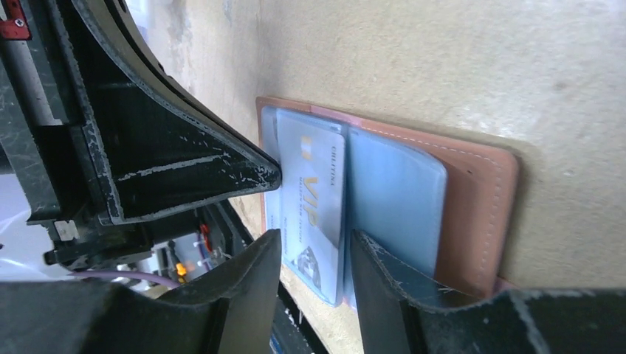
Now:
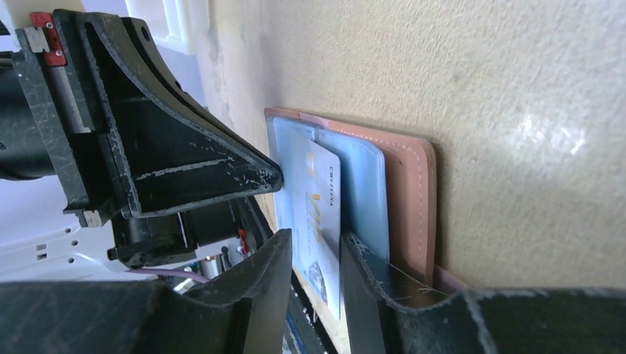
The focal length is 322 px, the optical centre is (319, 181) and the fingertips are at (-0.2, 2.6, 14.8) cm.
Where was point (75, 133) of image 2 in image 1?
[42, 126]
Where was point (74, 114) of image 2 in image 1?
[40, 102]
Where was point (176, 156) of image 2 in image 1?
[164, 152]
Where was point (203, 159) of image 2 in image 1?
[195, 156]
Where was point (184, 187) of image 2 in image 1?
[173, 188]
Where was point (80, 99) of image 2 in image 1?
[49, 84]
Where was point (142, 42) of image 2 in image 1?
[120, 14]
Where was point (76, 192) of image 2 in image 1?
[43, 198]
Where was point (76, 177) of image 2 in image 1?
[43, 180]
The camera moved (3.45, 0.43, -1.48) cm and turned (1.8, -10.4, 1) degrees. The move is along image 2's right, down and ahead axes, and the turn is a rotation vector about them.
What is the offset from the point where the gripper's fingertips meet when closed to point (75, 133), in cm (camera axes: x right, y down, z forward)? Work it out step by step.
Same point in image 1: (42, 126)
Lens distortion: small
Corrected for the turn = (42, 126) rotated by (-1.8, 10.4, -1) degrees = (131, 146)
Shift in x = 131 - 75 = 56 px
Pixels from centre = 131 - 319 = -188 px
Depth = (focal length · move right - pixels from centre · move ahead) / shift = (322 · 3.45 - (-188) · (-1.48)) / 56 = (1110.9 - 278.24) / 56 = 832.66 / 56 = 14.9 cm
Right of the camera = (x - centre x) · depth / focal length = (75 - 319) · 14.9 / 322 = -11.3 cm
Down from the camera = (y - centre y) · depth / focal length = (133 - 181) · 14.9 / 322 = -2.2 cm
From the fingertips = (right, down, depth) - fingertips = (-11.3, -2.2, 14.9) - (-0.2, 2.6, 14.8) = (-11.1, -4.8, 0.1) cm
Between the fingers? no
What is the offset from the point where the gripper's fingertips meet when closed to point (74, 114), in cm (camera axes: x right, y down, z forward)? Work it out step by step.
Same point in image 1: (40, 102)
Lens distortion: small
Corrected for the turn = (40, 102) rotated by (-1.8, 10.4, -1) degrees = (130, 125)
Shift in x = 130 - 74 = 56 px
Pixels from centre = 130 - 319 = -189 px
Depth = (focal length · move right - pixels from centre · move ahead) / shift = (322 · 3.45 - (-189) · (-1.48)) / 56 = (1110.9 - 279.72) / 56 = 831.18 / 56 = 14.8 cm
Right of the camera = (x - centre x) · depth / focal length = (74 - 319) · 14.8 / 322 = -11.3 cm
Down from the camera = (y - centre y) · depth / focal length = (114 - 181) · 14.8 / 322 = -3.1 cm
From the fingertips = (right, down, depth) - fingertips = (-11.3, -3.1, 14.8) - (-0.2, 2.6, 14.8) = (-11.1, -5.7, 0.0) cm
Between the fingers? no
